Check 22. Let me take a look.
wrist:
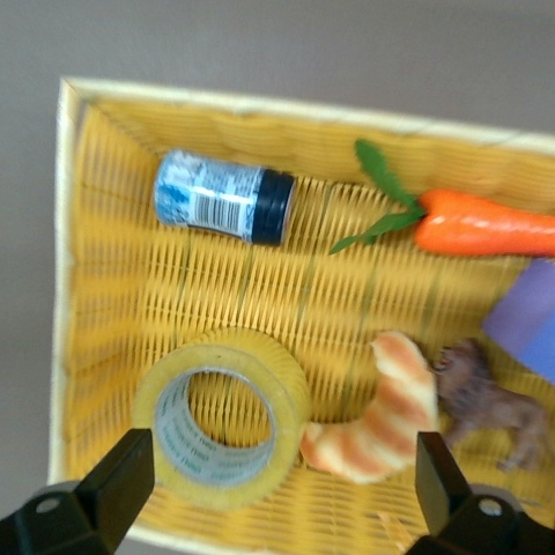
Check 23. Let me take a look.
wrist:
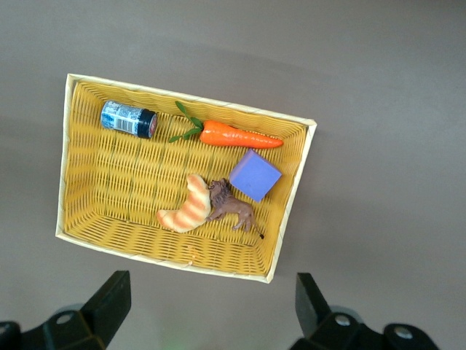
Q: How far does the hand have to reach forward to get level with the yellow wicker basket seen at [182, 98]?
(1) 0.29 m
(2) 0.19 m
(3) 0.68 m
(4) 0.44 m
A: (1) 0.29 m
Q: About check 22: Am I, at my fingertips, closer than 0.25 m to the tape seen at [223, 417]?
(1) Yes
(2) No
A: (1) Yes
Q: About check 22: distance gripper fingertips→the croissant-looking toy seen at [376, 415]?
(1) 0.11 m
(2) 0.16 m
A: (2) 0.16 m
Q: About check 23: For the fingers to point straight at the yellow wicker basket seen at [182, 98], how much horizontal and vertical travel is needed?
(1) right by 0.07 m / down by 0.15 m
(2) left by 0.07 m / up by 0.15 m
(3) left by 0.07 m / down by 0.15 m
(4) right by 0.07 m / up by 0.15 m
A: (2) left by 0.07 m / up by 0.15 m
